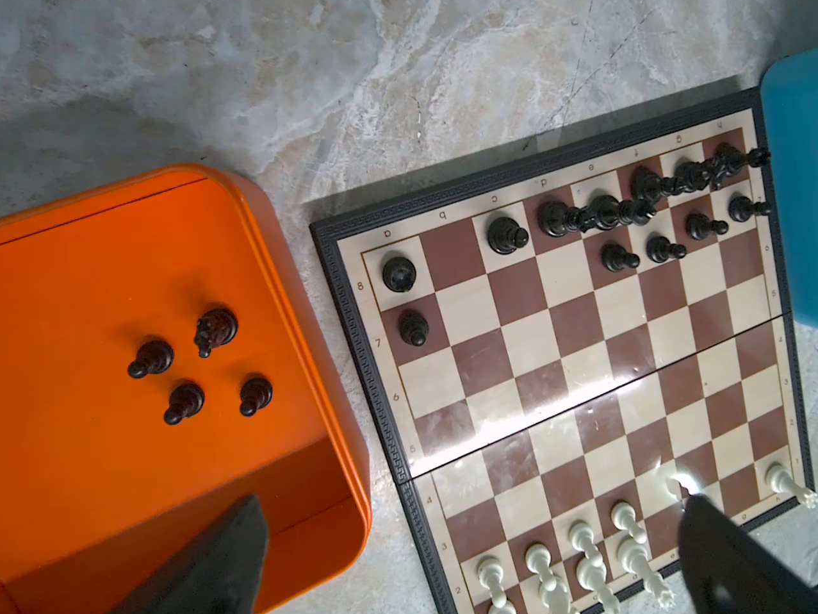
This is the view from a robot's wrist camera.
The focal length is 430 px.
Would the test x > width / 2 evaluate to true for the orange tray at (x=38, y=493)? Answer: No
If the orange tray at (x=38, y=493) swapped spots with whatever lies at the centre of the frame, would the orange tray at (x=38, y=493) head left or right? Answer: Right
